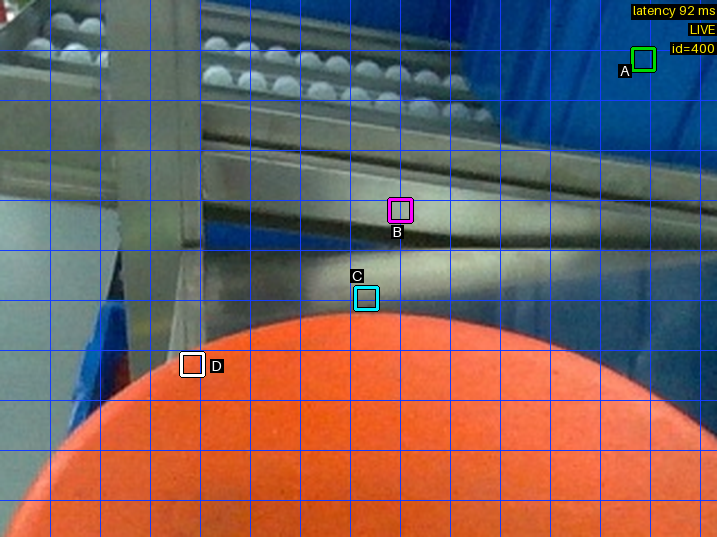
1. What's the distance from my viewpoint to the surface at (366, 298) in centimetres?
64.9
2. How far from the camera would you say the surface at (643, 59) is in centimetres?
81.6
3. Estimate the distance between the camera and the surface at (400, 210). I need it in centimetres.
74.1
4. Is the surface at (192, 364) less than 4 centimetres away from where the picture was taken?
no
